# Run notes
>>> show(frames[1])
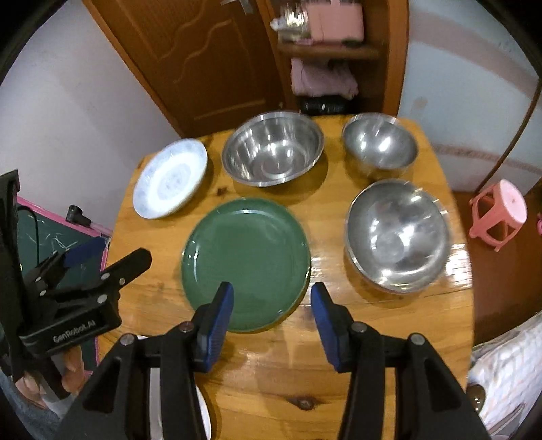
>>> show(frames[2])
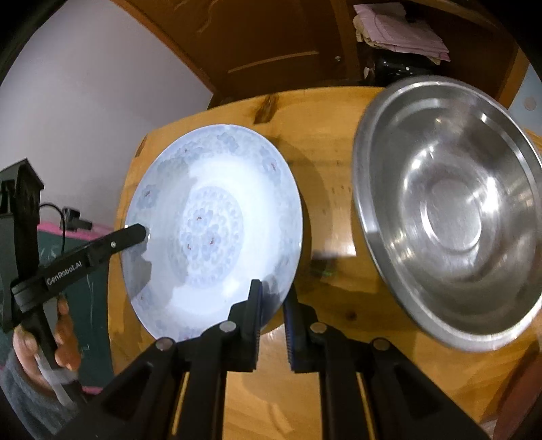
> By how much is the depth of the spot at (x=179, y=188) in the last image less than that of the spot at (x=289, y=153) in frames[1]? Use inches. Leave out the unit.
5.3
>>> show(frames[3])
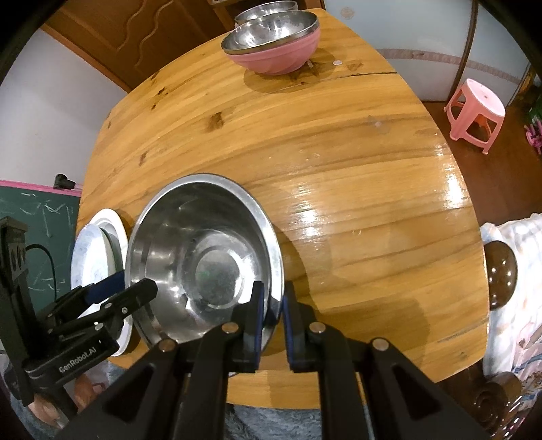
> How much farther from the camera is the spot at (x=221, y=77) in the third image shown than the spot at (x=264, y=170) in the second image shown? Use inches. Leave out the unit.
4.3
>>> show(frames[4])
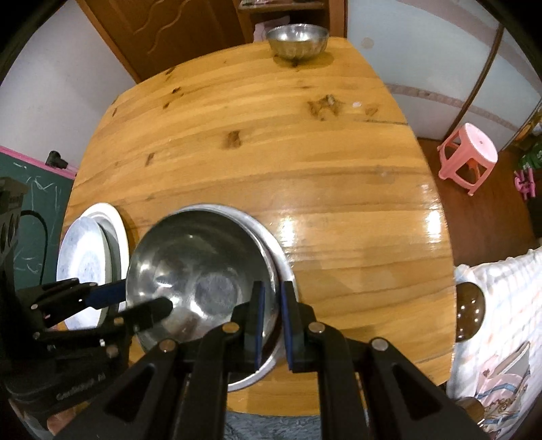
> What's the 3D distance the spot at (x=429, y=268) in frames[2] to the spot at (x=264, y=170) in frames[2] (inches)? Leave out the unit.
4.9
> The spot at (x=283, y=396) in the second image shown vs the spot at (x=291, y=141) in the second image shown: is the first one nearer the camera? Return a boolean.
true
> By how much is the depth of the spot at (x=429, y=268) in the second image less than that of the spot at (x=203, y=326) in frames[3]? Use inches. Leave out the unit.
2.6
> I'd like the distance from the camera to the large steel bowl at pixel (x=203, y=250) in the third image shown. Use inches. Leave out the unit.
7.2
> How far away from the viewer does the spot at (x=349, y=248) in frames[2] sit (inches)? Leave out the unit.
4.9
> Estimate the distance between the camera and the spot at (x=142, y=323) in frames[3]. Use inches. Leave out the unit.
5.6
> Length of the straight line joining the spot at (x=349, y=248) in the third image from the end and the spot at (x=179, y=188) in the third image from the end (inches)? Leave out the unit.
6.1
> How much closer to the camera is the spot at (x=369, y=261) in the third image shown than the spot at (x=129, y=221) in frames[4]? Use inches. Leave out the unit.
3.6
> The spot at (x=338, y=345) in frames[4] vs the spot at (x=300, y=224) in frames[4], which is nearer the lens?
spot at (x=338, y=345) in frames[4]
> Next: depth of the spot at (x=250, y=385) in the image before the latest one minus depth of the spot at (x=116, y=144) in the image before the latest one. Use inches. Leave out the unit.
-6.6
